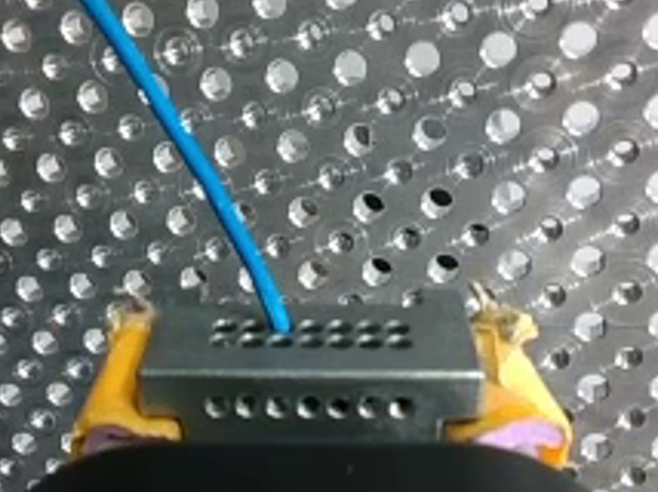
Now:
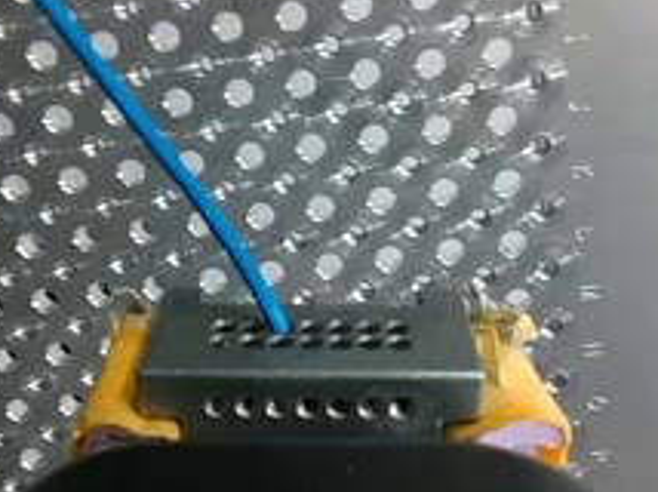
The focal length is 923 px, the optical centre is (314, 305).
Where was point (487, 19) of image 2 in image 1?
out of view
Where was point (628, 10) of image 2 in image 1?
out of view
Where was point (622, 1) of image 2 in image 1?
out of view
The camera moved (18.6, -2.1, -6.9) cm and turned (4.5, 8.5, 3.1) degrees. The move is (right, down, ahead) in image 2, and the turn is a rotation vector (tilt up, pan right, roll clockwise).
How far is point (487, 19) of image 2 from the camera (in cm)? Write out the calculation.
Same point in image 1: out of view, so can't triangulate
Estimated depth: about 30.3 cm
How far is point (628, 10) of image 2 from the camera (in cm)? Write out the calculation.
Same point in image 1: out of view, so can't triangulate
Estimated depth: about 29.8 cm
